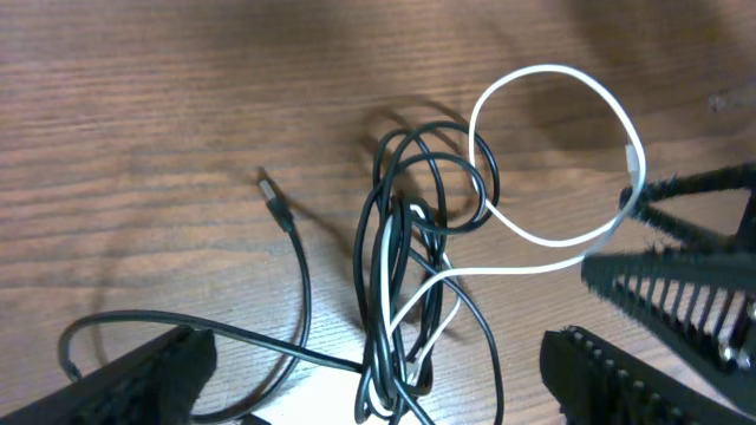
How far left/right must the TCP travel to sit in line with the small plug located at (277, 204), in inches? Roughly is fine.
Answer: Left: 3 inches
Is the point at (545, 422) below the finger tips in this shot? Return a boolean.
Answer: True
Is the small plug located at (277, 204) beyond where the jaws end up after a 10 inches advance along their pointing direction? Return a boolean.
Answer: False
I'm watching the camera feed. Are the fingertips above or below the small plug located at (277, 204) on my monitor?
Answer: Below
